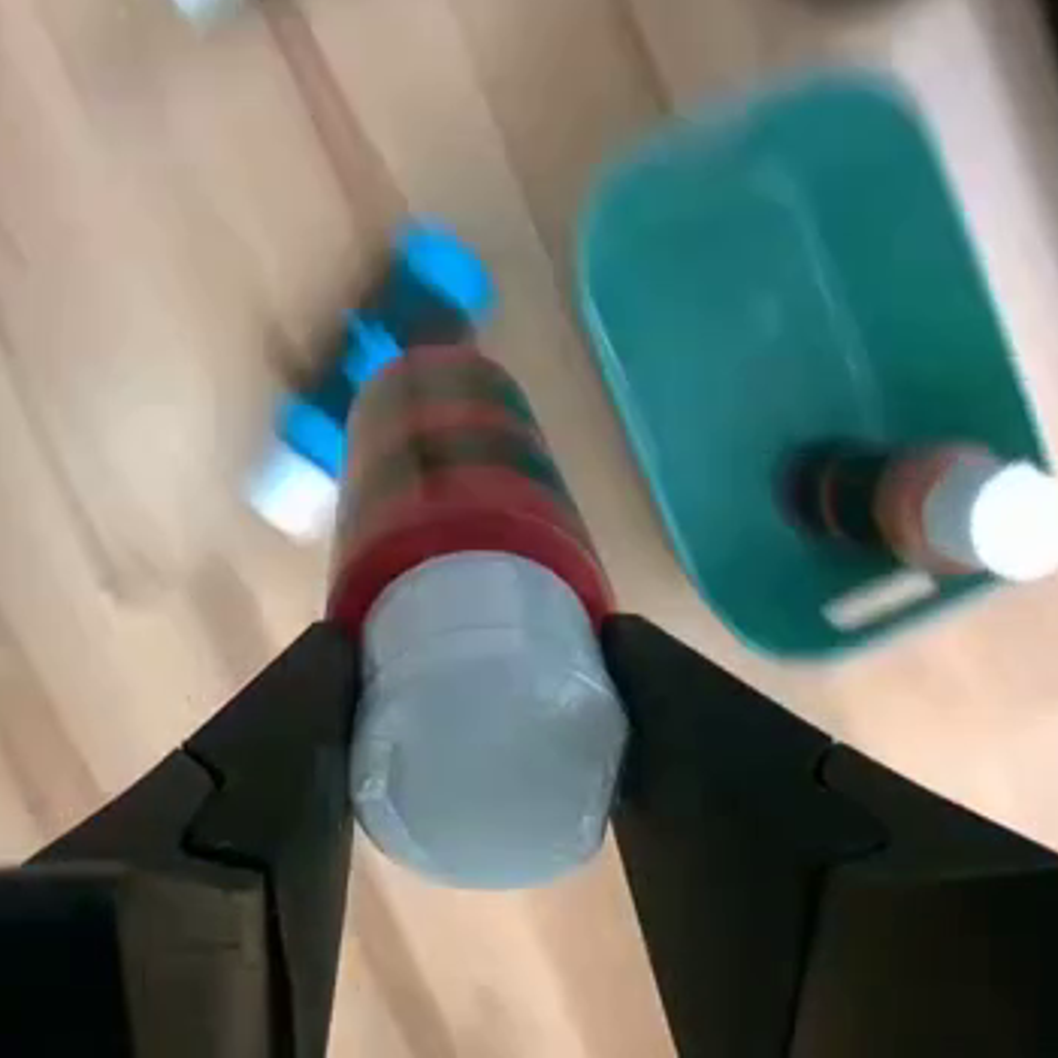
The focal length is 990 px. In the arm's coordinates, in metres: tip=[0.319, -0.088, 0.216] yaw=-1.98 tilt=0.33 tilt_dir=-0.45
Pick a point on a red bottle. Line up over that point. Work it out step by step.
Red bottle: pixel (464, 575)
Going straight down, the gripper lands at: (498, 674)
Error right in the image ≈ -0.005 m
Error up in the image ≈ 0.012 m
Image right, in the arm's axes = (cos(yaw), sin(yaw)) = (cos(-1.98), sin(-1.98)) = (-0.398, -0.917)
Image up, in the arm's axes = (-sin(yaw), cos(yaw)) = (0.917, -0.398)
Move = error right × image right + error up × image up = -0.005 × (-0.398, -0.917) + 0.012 × (0.917, -0.398) = (0.013, 0.000) m
New position = tip + move = (0.319, -0.088) + (0.013, 0.000) = (0.332, -0.088) m
Distance to move = √(0.013² + 0.000²) = 0.013 m
Already lined up (within 0.02 m)? 0.013 < 0.02, so yes
